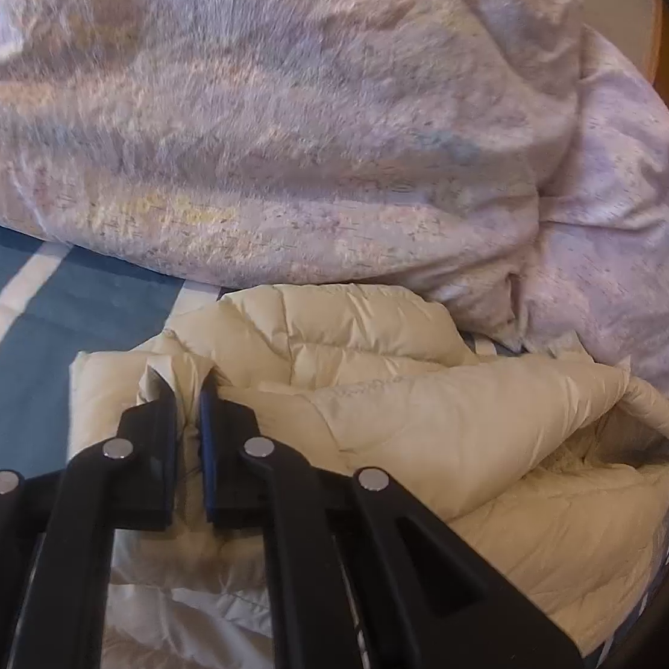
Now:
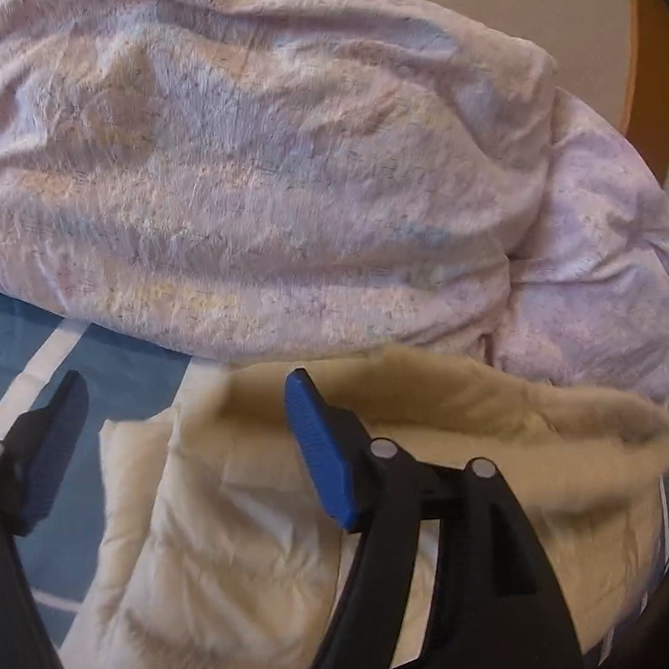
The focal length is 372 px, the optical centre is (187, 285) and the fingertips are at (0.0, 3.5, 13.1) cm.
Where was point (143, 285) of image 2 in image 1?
[129, 198]
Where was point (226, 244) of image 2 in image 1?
[223, 147]
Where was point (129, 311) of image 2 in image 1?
[112, 227]
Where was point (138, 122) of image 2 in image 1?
[123, 19]
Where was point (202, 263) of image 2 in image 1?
[195, 169]
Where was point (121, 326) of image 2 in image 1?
[104, 246]
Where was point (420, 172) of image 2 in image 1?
[446, 75]
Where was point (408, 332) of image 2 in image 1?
[434, 259]
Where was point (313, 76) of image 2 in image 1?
out of view
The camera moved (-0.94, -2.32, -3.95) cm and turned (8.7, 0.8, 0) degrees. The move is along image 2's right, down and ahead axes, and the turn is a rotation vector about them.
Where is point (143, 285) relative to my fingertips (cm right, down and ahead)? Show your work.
Same point in image 1: (129, 198)
Lens distortion: too large to triangulate
Depth by eye: about 30.8 cm
Right of the camera = (x - centre x) * depth / focal length = (143 - 187) * 30.8 / 372 = -3.6 cm
Down from the camera = (y - centre y) * depth / focal length = (285 - 285) * 30.8 / 372 = 0.0 cm
Offset = (right, down, depth) - fingertips = (-3.6, 0.0, 30.8) - (0.0, 3.5, 13.1) = (-3.6, -3.5, 17.7) cm
Between the fingers? no
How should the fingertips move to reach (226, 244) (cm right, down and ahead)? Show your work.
Same point in image 1: (223, 147)
Lens distortion: too large to triangulate
Depth by eye: about 28.1 cm
Right of the camera = (x - centre x) * depth / focal length = (226 - 187) * 28.1 / 372 = 2.9 cm
Down from the camera = (y - centre y) * depth / focal length = (244 - 285) * 28.1 / 372 = -3.1 cm
Offset = (right, down, depth) - fingertips = (2.9, -3.1, 28.1) - (0.0, 3.5, 13.1) = (2.9, -6.6, 15.0) cm
Between the fingers? no
